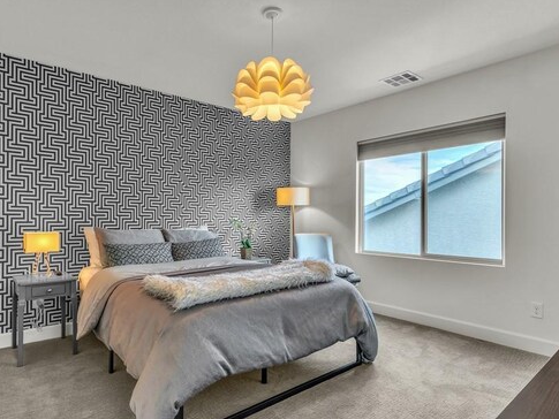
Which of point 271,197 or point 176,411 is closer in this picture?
point 176,411

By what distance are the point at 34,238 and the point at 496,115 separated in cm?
419

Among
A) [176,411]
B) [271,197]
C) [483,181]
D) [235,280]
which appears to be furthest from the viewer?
[271,197]

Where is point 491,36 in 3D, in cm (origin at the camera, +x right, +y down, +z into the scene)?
(162, -134, 306)

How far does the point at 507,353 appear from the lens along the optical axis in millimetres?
3227

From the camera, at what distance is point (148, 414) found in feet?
5.36

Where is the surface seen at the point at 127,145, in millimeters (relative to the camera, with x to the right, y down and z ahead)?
(-1627, -678, 3800)

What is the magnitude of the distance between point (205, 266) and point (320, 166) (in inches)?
102

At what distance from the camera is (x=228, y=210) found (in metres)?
4.70

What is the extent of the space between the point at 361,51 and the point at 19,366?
146 inches

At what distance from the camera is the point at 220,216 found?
4.62m

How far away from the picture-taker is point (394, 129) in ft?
14.2

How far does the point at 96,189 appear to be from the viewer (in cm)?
356

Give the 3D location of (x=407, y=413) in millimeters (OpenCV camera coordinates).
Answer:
(736, 1194, 2171)

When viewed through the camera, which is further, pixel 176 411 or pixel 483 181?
pixel 483 181

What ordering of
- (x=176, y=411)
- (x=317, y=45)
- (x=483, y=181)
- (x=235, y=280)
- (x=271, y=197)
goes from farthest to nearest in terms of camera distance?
1. (x=271, y=197)
2. (x=483, y=181)
3. (x=317, y=45)
4. (x=235, y=280)
5. (x=176, y=411)

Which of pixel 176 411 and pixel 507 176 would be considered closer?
pixel 176 411

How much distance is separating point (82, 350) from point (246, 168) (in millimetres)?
2911

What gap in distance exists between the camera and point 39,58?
10.3 ft

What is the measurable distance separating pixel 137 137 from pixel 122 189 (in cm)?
59

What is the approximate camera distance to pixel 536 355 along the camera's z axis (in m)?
3.22

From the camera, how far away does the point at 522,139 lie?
343 cm

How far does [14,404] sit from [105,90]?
2.90 m
